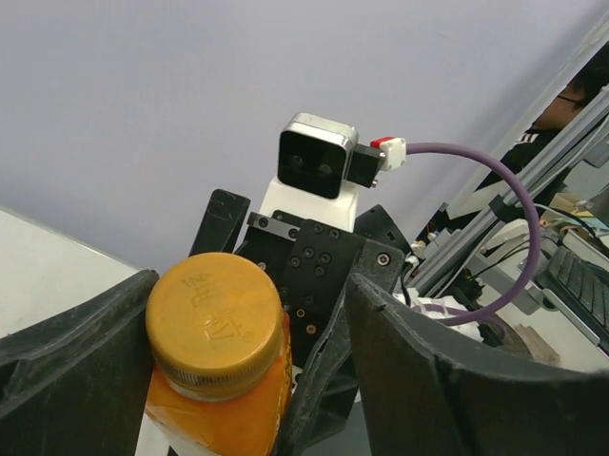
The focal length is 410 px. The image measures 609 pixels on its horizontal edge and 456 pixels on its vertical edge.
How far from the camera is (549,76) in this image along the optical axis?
687 millimetres

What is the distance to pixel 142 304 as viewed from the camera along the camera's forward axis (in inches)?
4.52

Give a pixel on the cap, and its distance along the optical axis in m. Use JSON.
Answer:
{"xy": [217, 318], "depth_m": 0.111}

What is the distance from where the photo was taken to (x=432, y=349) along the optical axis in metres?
0.081

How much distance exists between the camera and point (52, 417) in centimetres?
6.7

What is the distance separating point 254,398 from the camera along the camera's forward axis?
12.6cm

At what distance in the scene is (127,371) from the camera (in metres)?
0.103

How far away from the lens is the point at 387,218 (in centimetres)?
31.2

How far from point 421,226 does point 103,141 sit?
582 mm

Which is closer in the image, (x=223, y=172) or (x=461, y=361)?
(x=461, y=361)

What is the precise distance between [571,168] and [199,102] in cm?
55.3

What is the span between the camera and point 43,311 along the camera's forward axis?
51.7 centimetres

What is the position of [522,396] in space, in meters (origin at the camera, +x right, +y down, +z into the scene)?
(0.023, 0.018, 0.045)

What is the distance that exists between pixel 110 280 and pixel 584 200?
72.0 centimetres

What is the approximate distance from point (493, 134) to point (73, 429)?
2.518ft

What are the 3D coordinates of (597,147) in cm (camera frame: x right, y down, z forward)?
(40.7, -11.2, 61.2)

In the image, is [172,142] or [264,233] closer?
[264,233]

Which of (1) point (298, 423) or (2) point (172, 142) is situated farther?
(2) point (172, 142)
